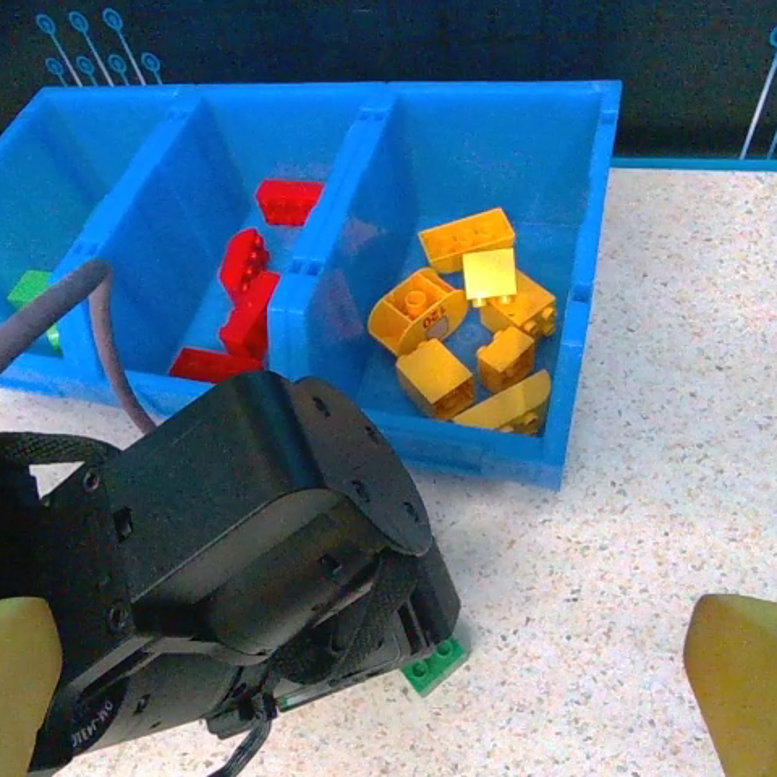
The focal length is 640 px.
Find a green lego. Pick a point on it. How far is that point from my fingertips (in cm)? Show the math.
Where the fingertips would meet: at (369, 630), depth ≈ 9.3 cm
Green lego: at (439, 670), depth ≈ 31.5 cm
Forward = object depth − fingertip depth = 31.5 − 9.3 = 22.2 cm
Right of the fingertips ≈ 3.8 cm
Down from the fingertips ≈ 10.3 cm
Straight-line distance = √(forward² + right² + down²) = √(22.2² + 3.8² + 10.3²) = 24.8 cm
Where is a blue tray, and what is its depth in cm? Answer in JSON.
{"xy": [140, 178], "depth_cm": 43.0}
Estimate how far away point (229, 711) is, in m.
0.212
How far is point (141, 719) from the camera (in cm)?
16.5
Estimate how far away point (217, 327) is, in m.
0.489
